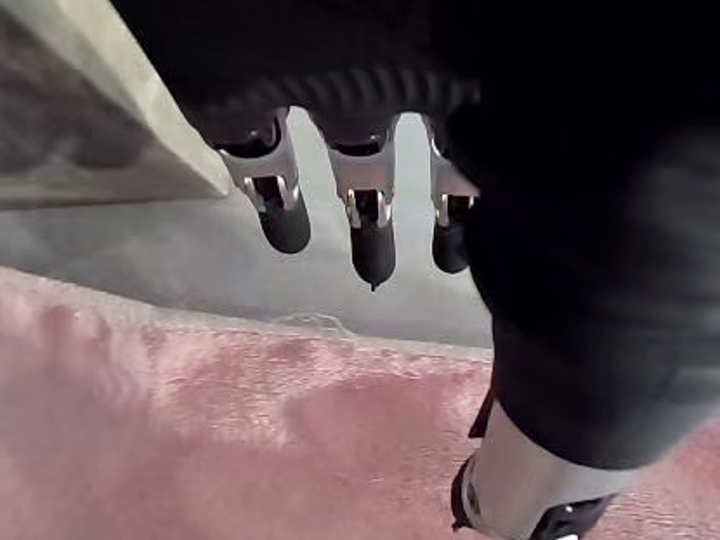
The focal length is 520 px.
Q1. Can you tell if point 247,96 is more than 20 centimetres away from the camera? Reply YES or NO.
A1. NO

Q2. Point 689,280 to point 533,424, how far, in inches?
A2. 1.4 inches

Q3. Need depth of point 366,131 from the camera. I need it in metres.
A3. 0.107 metres

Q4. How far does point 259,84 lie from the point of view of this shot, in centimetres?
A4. 8.8 centimetres

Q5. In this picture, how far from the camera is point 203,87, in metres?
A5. 0.092 metres

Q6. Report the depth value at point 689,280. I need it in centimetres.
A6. 5.4 centimetres

